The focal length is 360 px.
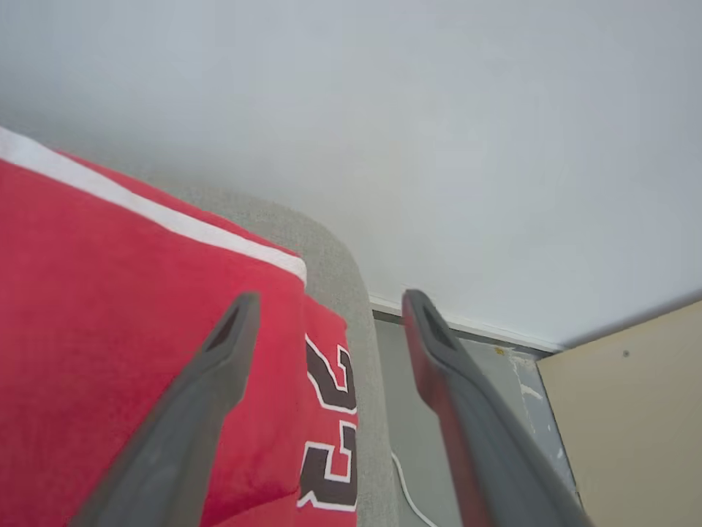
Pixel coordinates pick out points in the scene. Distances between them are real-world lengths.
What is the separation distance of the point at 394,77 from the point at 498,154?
15.3cm

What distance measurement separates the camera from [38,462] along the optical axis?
11.3cm

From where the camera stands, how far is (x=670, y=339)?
2.259 feet

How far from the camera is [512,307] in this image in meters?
0.658

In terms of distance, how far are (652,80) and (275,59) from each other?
37.2cm

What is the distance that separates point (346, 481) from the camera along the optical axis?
0.182 meters

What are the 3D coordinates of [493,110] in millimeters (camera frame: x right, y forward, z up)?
(147, 387, 158)

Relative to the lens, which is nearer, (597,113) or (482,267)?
(597,113)

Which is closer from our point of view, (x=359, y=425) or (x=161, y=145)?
(x=359, y=425)

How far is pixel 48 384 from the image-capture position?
0.126 meters

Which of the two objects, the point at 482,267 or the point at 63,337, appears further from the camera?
the point at 482,267

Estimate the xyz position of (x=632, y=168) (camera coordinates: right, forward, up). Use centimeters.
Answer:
(34.1, 44.5, 11.5)

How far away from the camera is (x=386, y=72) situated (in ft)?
1.160

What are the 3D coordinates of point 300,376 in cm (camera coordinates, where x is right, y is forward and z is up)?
(-2.9, 19.7, -6.3)

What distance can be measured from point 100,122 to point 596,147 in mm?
535

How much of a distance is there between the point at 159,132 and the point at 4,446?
13.33 inches

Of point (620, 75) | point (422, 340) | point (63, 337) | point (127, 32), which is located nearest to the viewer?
point (422, 340)

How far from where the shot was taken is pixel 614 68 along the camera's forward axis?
0.360m

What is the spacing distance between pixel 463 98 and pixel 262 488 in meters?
0.381

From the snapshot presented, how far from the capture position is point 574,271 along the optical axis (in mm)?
591

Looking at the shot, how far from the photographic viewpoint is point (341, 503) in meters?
0.174

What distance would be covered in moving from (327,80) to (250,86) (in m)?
0.073

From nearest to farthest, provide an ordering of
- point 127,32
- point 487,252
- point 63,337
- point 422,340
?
1. point 422,340
2. point 63,337
3. point 127,32
4. point 487,252
